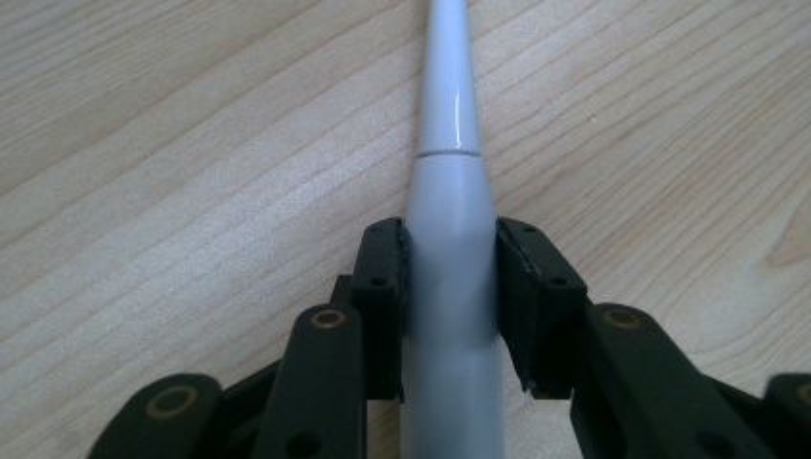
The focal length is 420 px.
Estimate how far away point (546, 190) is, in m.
0.116
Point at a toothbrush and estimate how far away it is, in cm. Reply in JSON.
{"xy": [450, 192], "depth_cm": 8.8}
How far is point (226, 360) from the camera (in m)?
0.108
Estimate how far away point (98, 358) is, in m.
0.105
